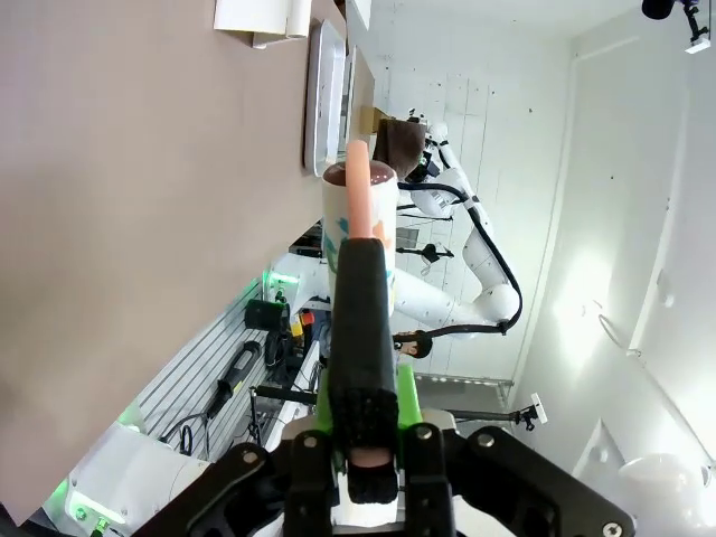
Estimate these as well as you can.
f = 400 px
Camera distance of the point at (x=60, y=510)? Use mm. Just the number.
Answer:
321
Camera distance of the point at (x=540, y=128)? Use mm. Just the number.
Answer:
3587
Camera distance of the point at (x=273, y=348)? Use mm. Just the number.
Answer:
1162
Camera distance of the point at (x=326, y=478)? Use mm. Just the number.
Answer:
92
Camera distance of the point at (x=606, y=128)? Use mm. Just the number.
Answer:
2742
